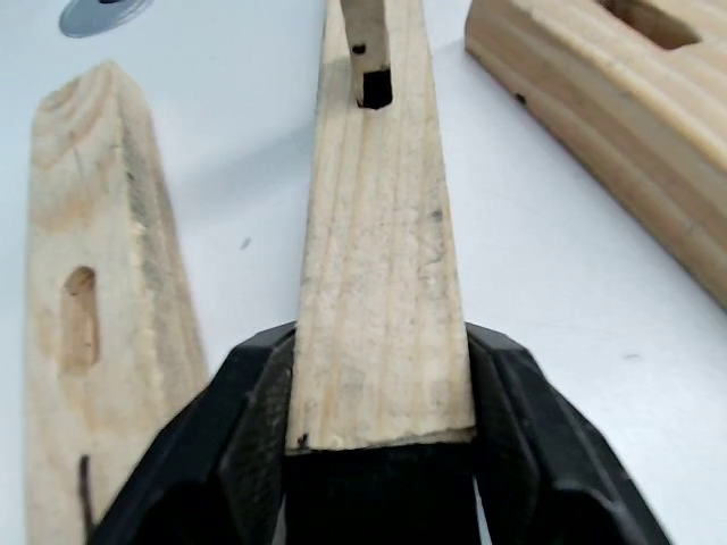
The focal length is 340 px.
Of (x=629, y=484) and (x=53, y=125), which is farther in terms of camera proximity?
(x=53, y=125)

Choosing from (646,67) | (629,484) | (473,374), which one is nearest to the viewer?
(629,484)

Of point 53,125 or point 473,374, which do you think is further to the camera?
point 53,125

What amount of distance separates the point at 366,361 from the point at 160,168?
12.8cm

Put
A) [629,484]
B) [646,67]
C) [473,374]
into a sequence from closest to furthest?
[629,484], [473,374], [646,67]

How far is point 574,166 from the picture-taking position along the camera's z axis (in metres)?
0.126

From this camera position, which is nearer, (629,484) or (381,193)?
(629,484)

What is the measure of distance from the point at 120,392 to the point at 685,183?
0.168 metres

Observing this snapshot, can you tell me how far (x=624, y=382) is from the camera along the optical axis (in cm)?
9.5

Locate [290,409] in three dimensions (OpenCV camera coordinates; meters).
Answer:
(-0.019, 0.025, 0.078)

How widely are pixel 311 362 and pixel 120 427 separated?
5.2cm

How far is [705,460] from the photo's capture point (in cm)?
8.5

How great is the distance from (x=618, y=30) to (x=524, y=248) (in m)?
0.081

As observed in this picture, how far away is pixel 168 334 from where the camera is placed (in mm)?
103

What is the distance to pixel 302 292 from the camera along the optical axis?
0.299 ft

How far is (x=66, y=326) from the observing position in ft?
0.335

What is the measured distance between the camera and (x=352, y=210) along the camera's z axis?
0.100 meters

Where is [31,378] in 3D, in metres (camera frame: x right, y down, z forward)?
(-0.098, 0.023, 0.097)

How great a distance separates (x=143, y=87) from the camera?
16.8 cm

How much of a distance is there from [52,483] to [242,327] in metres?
0.059

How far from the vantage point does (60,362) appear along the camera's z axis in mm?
97

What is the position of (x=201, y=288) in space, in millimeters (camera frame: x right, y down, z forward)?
(-60, -3, 119)

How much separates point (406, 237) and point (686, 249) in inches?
3.41
